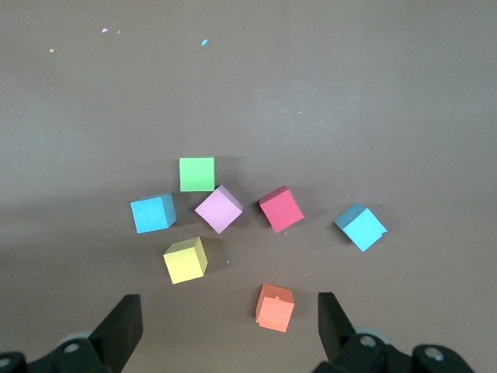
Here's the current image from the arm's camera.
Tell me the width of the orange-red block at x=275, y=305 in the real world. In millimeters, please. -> Approx. 64 millimeters
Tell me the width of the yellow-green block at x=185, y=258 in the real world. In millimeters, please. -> Approx. 71 millimeters
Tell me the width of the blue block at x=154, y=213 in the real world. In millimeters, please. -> Approx. 77 millimeters
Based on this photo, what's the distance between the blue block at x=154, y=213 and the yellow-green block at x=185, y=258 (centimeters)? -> Approx. 10.0 centimeters
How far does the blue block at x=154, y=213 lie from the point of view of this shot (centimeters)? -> Approx. 53.8 centimeters
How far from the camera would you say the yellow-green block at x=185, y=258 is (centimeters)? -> Approx. 54.9 centimeters
